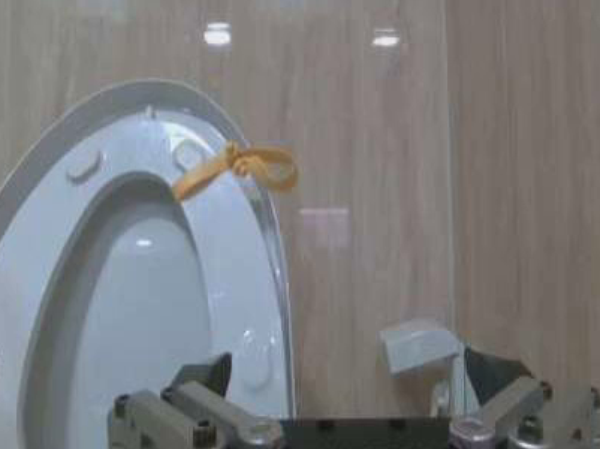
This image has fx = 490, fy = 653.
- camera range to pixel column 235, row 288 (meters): 0.55
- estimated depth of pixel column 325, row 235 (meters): 0.92
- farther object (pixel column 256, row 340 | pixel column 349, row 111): pixel column 349, row 111
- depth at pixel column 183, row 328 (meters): 0.59
